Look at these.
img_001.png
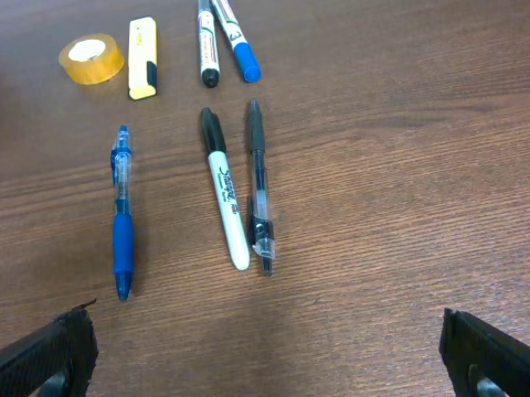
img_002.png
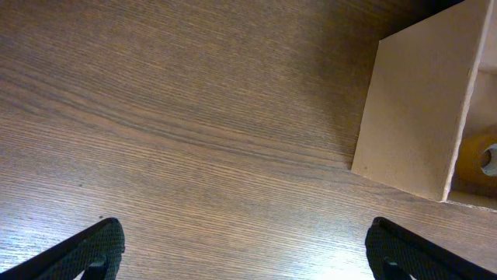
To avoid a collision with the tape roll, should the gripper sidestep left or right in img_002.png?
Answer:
left
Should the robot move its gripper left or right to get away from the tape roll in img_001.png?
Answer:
right
